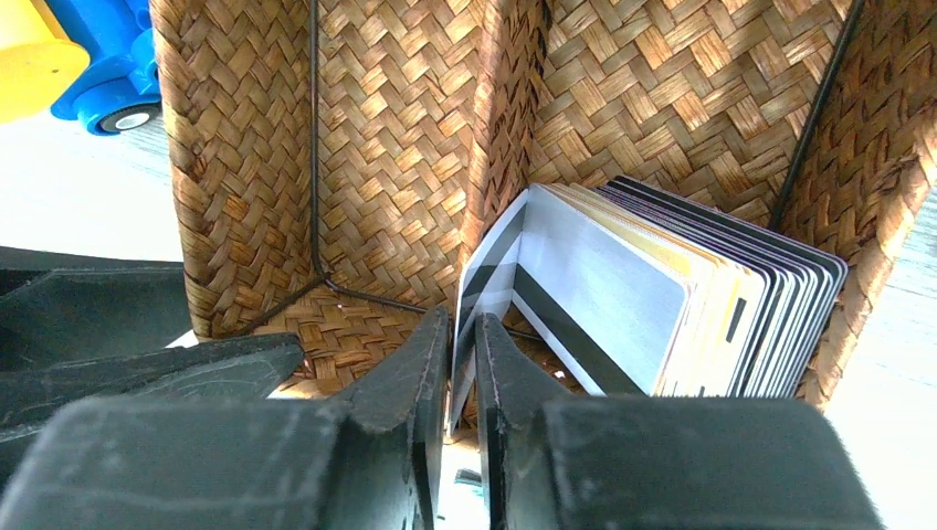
Taken left-right from the claw, the wicker basket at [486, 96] is located 0.7 cm right.
The remaining forward travel before the fingers are even with the wicker basket is 1.9 cm.
